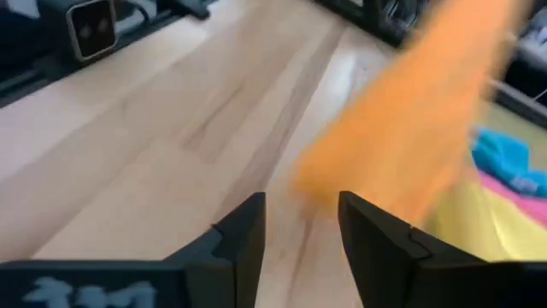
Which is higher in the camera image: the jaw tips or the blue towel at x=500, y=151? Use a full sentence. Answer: In the camera image, the blue towel at x=500, y=151 appears higher than the jaw tips.
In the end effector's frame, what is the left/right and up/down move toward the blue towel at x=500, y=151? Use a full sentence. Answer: The in-plane displacement from the gripper axis to the blue towel at x=500, y=151 amounts to 25.6cm to the right and 5.3cm down.
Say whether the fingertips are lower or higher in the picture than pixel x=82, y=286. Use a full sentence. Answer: In the picture, the fingertips appear higher than pixel x=82, y=286.
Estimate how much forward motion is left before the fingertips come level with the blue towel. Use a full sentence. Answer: The forward distance from the fingertips along the gripper's pointing direction to the blue towel is 21.3cm.
